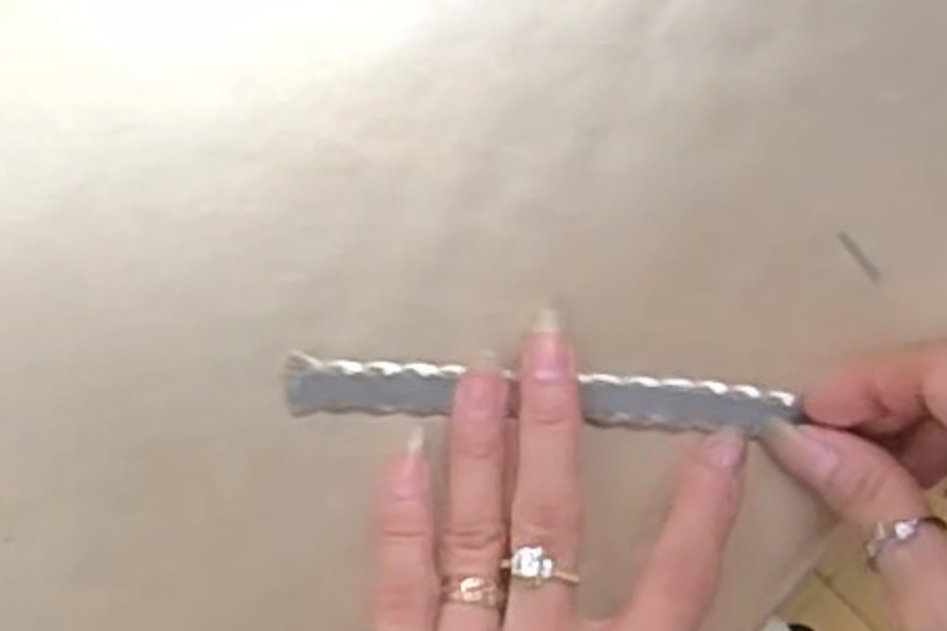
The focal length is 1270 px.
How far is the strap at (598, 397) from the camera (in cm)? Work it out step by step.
Edge pixels: (283, 384), (802, 406)
Physical size ≈ 13.3 cm
Size in pixels = sqrt((802 - 283)^2 + (406 - 384)^2) = 519 px
Depth = focal length * physical size / size in pixels = 1270 * 13.3 / 519 = 32.5 cm
